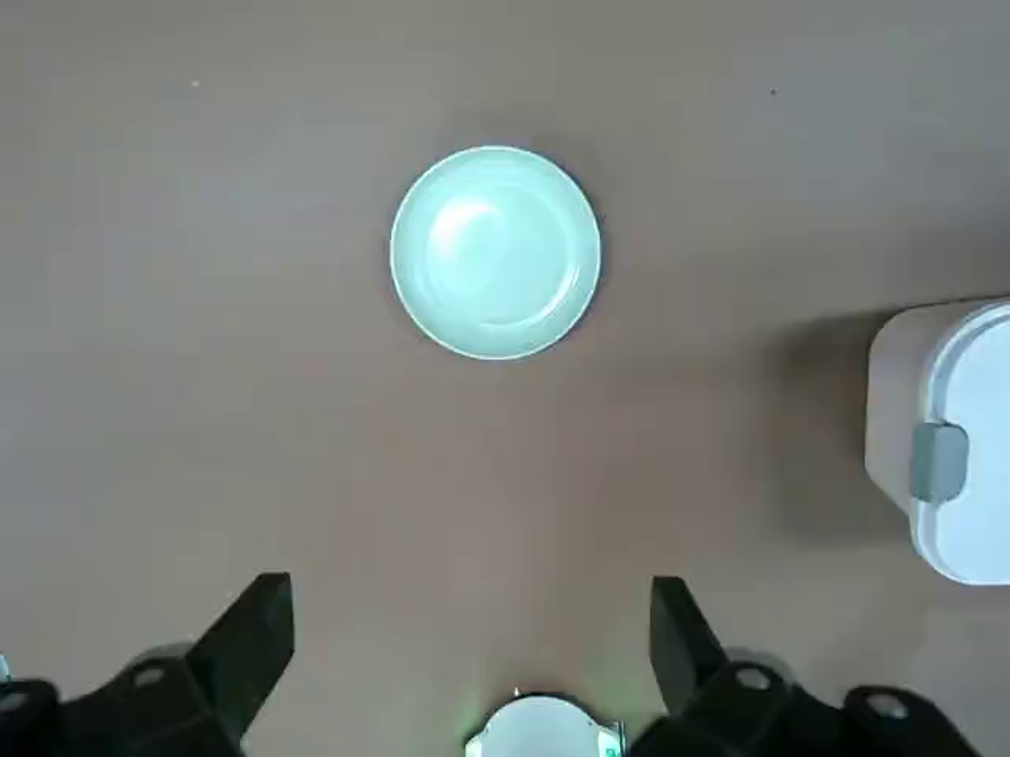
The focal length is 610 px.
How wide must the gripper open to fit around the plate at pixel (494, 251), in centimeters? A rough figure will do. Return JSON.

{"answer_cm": 20}

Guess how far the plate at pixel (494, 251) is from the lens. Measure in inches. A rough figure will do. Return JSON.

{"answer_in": 23}

